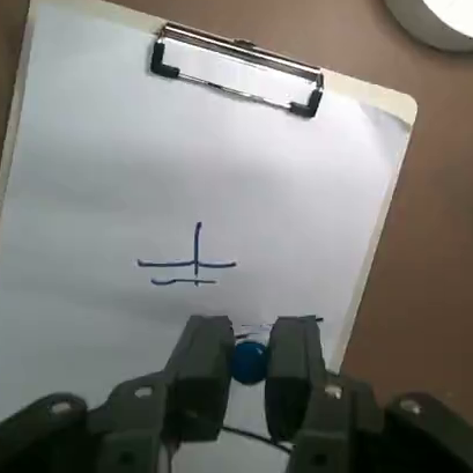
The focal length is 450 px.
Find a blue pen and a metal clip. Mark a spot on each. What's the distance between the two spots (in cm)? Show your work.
Blue pen: at (249, 360), depth ≈ 13.2 cm
Metal clip: at (237, 71), depth ≈ 24.8 cm
Gap in the image plane ≈ 12.0 cm
Depth gap = 24.8 − 13.2 = 11.6 cm
Straight-line distance = √(gap in the image plane² + depth gap²) = √(12.0² + 11.6²) = 16.7 cm
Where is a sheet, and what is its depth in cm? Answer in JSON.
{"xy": [192, 265], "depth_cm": 26.6}
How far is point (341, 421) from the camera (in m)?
0.091
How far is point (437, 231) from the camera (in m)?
0.294
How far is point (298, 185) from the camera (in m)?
0.268
